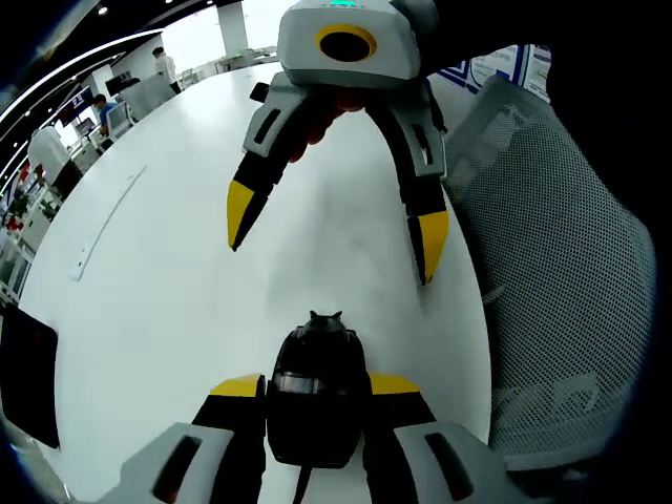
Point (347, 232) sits 0.232 m from the camera.
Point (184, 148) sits 0.376 m from the camera.
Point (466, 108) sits 0.216 m from the camera.
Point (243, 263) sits 0.217 m from the camera.
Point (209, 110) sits 0.511 m from the camera.
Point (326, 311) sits 0.190 m from the camera.
